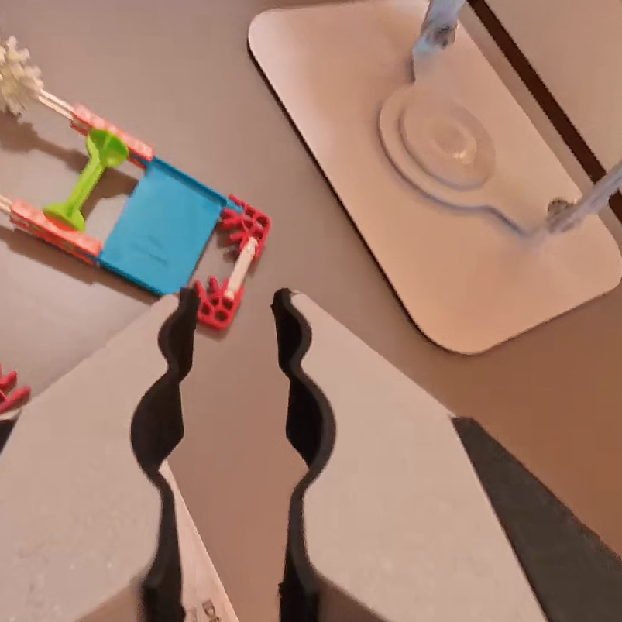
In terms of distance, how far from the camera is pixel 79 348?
0.238 m

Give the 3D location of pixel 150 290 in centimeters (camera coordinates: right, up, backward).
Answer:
(-7.1, 0.8, -26.3)

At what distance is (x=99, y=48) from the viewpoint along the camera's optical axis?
1.027 ft

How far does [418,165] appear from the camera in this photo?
1.178ft

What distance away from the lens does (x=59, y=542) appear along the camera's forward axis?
69 mm

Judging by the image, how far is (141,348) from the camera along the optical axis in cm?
10.7

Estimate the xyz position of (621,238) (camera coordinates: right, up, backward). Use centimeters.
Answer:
(18.6, 4.1, -41.9)

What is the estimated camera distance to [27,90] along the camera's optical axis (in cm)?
25.9

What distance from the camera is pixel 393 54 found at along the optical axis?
40.3cm

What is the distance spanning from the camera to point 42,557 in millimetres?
67

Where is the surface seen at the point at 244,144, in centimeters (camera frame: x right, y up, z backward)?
(-3.8, 8.3, -32.4)

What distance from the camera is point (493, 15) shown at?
47.9 cm
